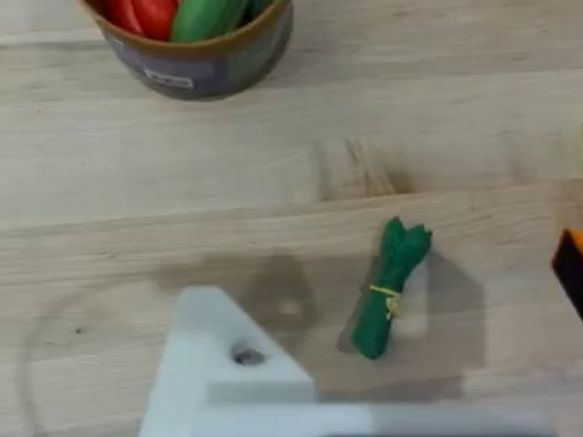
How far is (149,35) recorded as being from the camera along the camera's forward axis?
0.342 m

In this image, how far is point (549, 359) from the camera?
0.370m

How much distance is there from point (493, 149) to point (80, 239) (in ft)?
1.034

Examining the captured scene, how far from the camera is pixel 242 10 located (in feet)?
1.067

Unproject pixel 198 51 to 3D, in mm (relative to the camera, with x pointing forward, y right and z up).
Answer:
(297, -52, 95)

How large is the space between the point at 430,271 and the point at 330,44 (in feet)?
0.631

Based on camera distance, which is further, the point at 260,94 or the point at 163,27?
the point at 260,94

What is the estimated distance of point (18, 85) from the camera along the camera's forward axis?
1.266 ft

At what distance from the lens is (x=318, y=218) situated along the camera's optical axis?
379 mm

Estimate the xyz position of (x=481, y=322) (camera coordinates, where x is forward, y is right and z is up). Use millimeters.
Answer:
(372, 141, -77)

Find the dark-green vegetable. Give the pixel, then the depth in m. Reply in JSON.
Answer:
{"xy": [389, 291], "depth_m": 0.351}

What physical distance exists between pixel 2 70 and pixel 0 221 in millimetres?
111

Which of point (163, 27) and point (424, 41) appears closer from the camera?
point (163, 27)

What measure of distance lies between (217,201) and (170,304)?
8.0cm

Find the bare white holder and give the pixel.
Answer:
(212,392)

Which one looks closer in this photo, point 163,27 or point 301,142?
point 163,27

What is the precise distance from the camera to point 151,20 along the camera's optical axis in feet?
1.111

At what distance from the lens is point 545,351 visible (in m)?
0.370

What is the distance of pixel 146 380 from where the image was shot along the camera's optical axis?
0.356 meters
